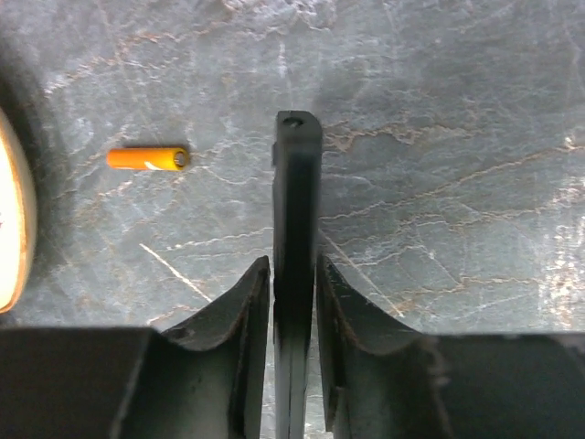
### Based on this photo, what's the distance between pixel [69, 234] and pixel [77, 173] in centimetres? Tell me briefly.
Roughly 4.7 cm in a straight line.

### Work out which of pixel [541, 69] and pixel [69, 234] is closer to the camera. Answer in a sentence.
The nearer one is pixel [541, 69].

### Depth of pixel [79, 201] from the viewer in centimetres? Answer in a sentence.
Pixel [79, 201] sits about 21.1 cm away.

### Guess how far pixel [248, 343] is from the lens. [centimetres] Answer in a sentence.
It's roughly 9.0 cm from the lens.

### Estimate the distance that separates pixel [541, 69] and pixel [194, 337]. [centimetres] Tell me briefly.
11.7 cm or so.

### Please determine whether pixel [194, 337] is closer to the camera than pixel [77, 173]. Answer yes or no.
Yes.

